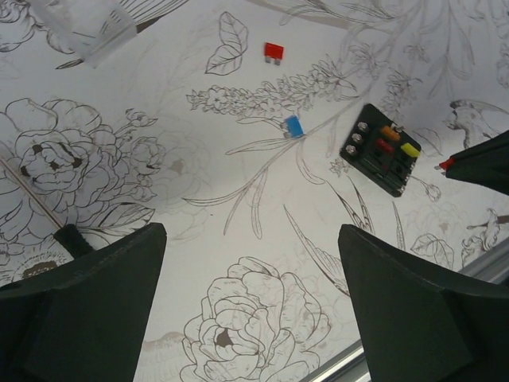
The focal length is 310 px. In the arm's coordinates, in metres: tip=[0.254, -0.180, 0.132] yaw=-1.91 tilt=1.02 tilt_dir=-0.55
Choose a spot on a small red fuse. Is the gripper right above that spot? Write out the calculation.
Small red fuse: pixel (274, 51)
Spot straight below the gripper: (200, 227)
Offset right in the image ≈ 0.067 m
Offset up in the image ≈ 0.171 m
Image right, in the arm's axes = (cos(yaw), sin(yaw)) = (cos(-1.91), sin(-1.91)) = (-0.333, -0.943)
Image up, in the arm's axes = (-sin(yaw), cos(yaw)) = (0.943, -0.333)
Move = offset right * image right + offset up * image up = 0.067 * (-0.333, -0.943) + 0.171 * (0.943, -0.333) = (0.139, -0.120) m
Target = tip + move = (0.254, -0.180) + (0.139, -0.120) = (0.393, -0.300) m
Length of the move = sqrt(0.139^2 + (-0.120)^2) = 0.184 m
Lined up (within 0.02 m)? 0.184 >= 0.02, so no
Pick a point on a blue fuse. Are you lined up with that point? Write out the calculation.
Blue fuse: pixel (292, 125)
Spot straight below the gripper: (200, 227)
Offset right in the image ≈ 0.086 m
Offset up in the image ≈ 0.098 m
Image right, in the arm's axes = (cos(yaw), sin(yaw)) = (cos(-1.91), sin(-1.91)) = (-0.333, -0.943)
Image up, in the arm's axes = (-sin(yaw), cos(yaw)) = (0.943, -0.333)
Move = offset right * image right + offset up * image up = 0.086 * (-0.333, -0.943) + 0.098 * (0.943, -0.333) = (0.064, -0.114) m
Target = tip + move = (0.254, -0.180) + (0.064, -0.114) = (0.318, -0.294) m
Length of the move = sqrt(0.064^2 + (-0.114)^2) = 0.131 m
Lined up (within 0.02 m)? 0.131 >= 0.02, so no
